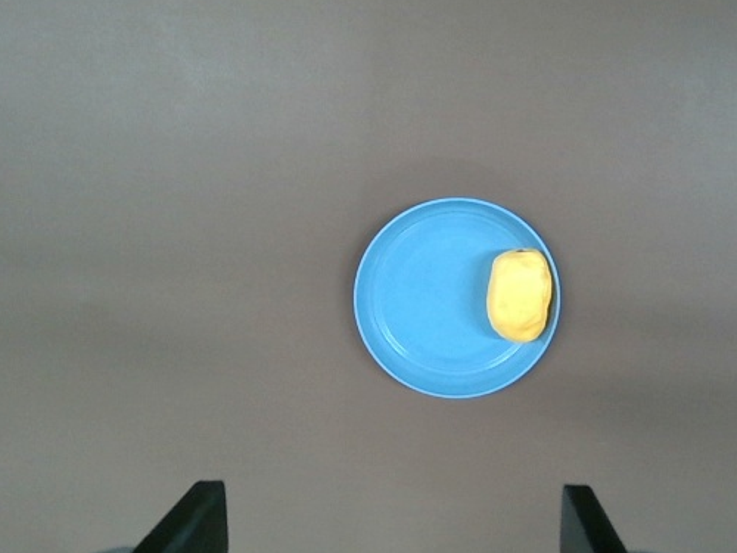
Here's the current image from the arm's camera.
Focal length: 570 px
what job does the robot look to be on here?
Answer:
Pick and place, by the looks of it
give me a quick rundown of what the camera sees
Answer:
A round blue plate sits on a plain grey-brown surface with a lumpy yellow object on its right side. Two dark gripper fingers poke in at the bottom of the frame. Nothing else is on the surface.
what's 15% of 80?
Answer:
15% of 80 is 12.
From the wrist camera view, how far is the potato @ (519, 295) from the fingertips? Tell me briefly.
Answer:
The distance from the fingertips to the potato @ (519, 295) is 37.6 centimeters.
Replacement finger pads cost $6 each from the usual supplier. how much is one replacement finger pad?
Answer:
$6
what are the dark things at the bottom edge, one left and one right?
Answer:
Those are the gripper's fingers.
